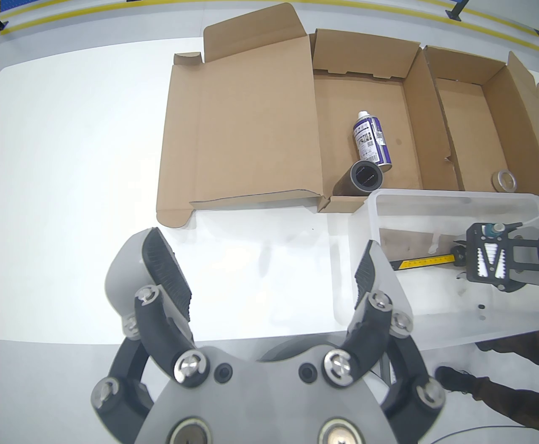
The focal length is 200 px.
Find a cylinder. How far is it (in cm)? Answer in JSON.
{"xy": [362, 178], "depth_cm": 30.7}
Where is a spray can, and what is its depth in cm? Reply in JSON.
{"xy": [369, 138], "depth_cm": 33.1}
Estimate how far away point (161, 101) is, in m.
0.38
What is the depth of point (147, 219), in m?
0.34
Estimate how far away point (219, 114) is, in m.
0.35
